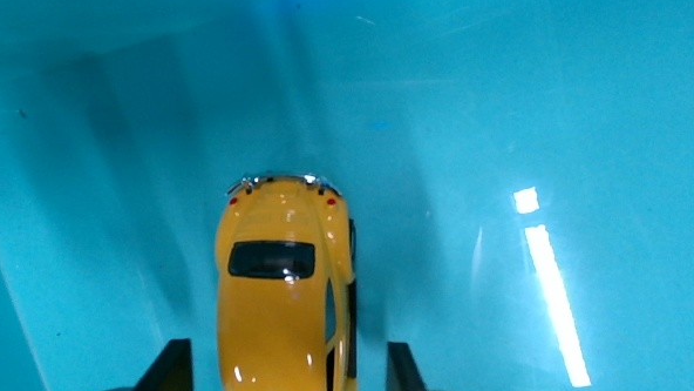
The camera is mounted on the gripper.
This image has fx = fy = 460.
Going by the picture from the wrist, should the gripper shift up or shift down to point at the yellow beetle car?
Go up.
